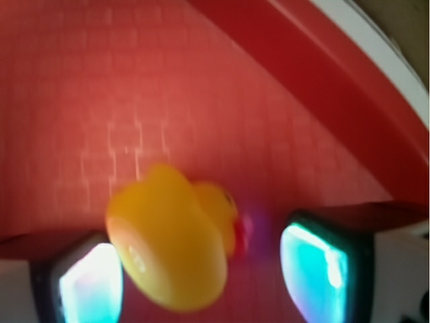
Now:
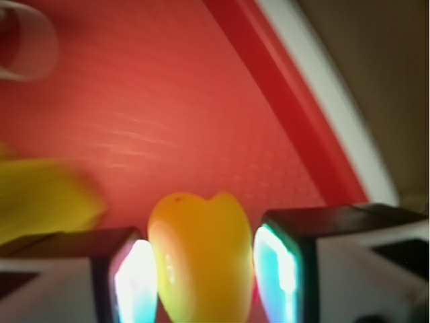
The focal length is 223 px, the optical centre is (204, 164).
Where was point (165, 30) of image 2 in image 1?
out of view
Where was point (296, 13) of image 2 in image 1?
out of view
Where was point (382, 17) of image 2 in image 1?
out of view
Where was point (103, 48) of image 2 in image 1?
out of view
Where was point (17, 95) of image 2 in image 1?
out of view
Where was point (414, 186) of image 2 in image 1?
out of view
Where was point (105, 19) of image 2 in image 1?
out of view
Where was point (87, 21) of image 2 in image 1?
out of view
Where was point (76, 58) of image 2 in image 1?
out of view
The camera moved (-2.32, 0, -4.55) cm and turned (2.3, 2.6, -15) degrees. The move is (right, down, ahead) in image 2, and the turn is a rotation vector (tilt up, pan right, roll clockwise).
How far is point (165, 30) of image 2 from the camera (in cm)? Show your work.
Same point in image 1: out of view, so can't triangulate
Depth: about 10.8 cm
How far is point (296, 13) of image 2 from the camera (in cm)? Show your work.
Same point in image 1: out of view, so can't triangulate
Depth: about 13.3 cm
